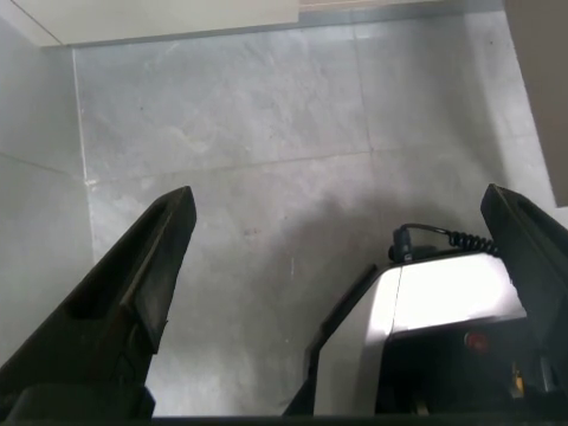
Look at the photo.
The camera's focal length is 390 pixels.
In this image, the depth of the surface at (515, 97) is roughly 79 cm.
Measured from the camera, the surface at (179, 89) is 78 cm away.
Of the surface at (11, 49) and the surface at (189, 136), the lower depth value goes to the surface at (11, 49).
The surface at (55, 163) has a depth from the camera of 69 cm.
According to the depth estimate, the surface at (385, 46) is 79 cm from the camera.
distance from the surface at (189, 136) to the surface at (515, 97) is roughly 68 cm
